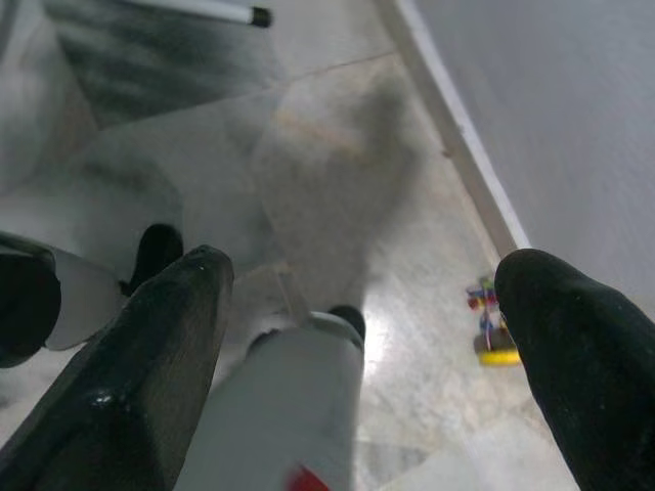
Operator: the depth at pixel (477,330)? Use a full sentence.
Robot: The z-distance from the camera to pixel (477,330) is 61.3 cm.
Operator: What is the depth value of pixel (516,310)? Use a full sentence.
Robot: Measured from the camera, pixel (516,310) is 9.2 cm away.
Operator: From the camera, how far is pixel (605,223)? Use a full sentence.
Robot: Pixel (605,223) lies at roughly 37.5 cm from the camera.
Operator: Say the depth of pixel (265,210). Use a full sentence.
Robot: Seen from the camera, pixel (265,210) lies at a depth of 64.9 cm.
